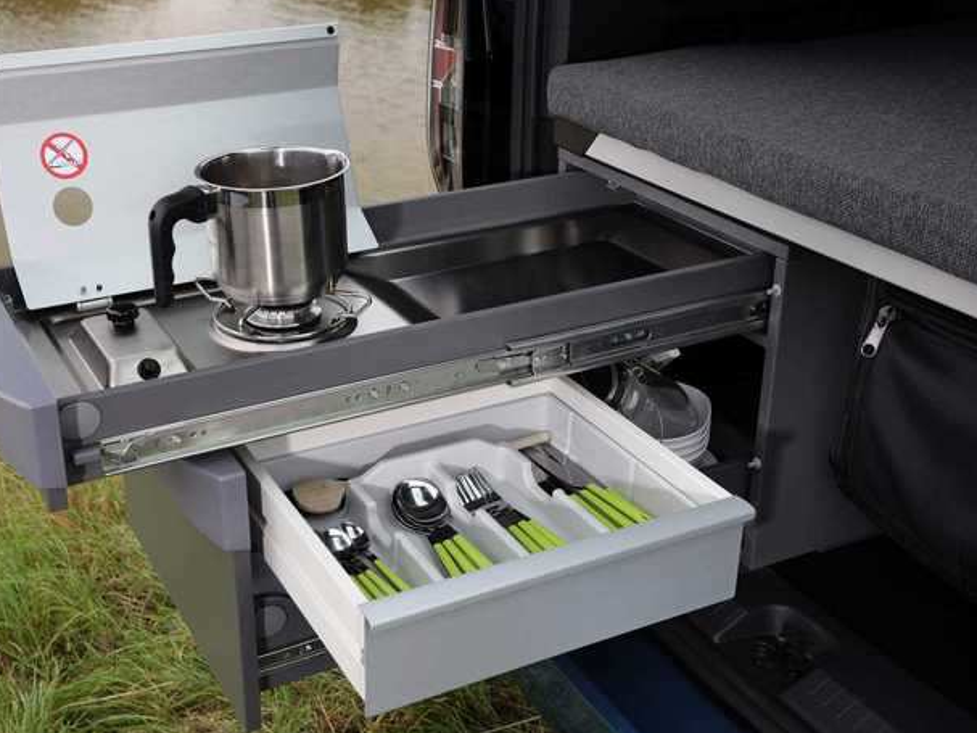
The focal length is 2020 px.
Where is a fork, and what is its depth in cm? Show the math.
Position in the image: (504, 513)
Endpoints: (456, 477), (552, 548)
Size in the image = √((552 - 456)² + (548 - 477)²) = 119 px
True size ≈ 11.7 cm
Depth = focal length × true size / size in the image = 2020 × 11.7 / 119 = 198.6 cm
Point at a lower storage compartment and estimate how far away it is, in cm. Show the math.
Position in the image: (499, 564)
Endpoints: (263, 550), (750, 516)
Size in the image = √((750 - 263)² + (550 - 516)²) = 488 px
True size ≈ 44.8 cm
Depth = focal length × true size / size in the image = 2020 × 44.8 / 488 = 185.4 cm
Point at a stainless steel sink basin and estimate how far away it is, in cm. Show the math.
Position in the image: (528, 260)
Endpoints: (358, 279), (734, 250)
Size in the image = √((734 - 358)² + (279 - 250)²) = 377 px
True size ≈ 41.8 cm
Depth = focal length × true size / size in the image = 2020 × 41.8 / 377 = 224.0 cm
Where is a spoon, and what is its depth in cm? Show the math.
Position in the image: (435, 525)
Endpoints: (399, 482), (475, 571)
Size in the image = √((475 - 399)² + (571 - 482)²) = 117 px
True size ≈ 11.3 cm
Depth = focal length × true size / size in the image = 2020 × 11.3 / 117 = 195.1 cm
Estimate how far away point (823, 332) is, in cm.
213.0
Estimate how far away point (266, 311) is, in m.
1.978
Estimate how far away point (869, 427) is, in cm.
210.1
